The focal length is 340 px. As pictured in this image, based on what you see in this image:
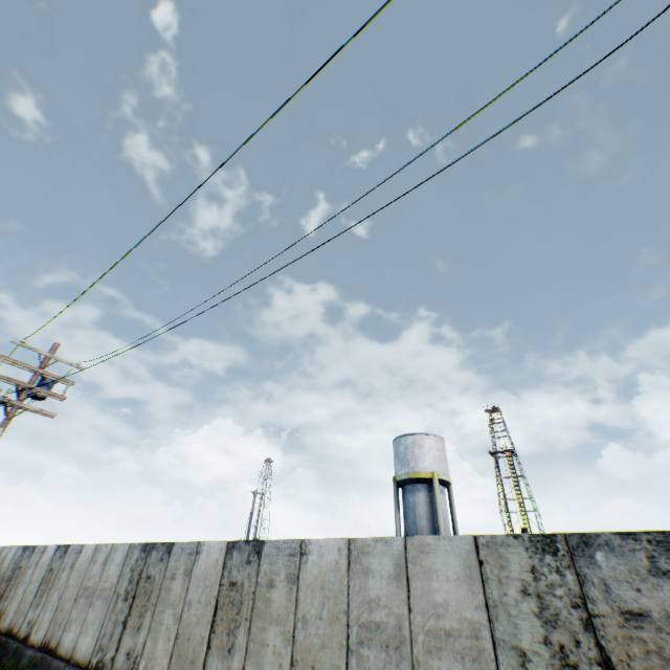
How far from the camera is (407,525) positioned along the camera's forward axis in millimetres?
23344

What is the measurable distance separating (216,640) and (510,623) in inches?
242

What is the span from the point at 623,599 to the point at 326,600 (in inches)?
180

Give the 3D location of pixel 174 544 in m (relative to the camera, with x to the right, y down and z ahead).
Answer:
(-4.58, 5.98, 9.55)

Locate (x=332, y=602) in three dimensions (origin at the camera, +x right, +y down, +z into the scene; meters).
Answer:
(-0.05, 4.88, 6.11)

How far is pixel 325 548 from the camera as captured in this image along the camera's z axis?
673 cm

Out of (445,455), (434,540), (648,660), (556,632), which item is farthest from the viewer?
(445,455)

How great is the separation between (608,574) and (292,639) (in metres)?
5.36

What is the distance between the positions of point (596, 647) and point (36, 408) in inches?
613

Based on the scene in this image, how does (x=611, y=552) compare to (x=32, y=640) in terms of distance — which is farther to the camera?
(x=32, y=640)

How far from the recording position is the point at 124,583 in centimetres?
1003

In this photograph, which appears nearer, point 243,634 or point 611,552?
point 611,552

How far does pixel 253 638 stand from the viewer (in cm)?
668

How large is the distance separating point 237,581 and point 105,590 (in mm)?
6124

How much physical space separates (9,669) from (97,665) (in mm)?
4108

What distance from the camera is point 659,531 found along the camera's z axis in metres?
4.17

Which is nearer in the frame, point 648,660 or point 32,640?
point 648,660

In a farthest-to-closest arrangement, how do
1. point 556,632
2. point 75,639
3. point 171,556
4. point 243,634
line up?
point 75,639, point 171,556, point 243,634, point 556,632

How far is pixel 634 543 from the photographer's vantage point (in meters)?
4.24

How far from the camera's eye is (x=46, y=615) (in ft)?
38.5

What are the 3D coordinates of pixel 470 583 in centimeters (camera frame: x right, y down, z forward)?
(204, 374, 504)

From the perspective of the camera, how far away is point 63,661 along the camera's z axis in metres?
9.88

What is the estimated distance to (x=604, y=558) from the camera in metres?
4.33
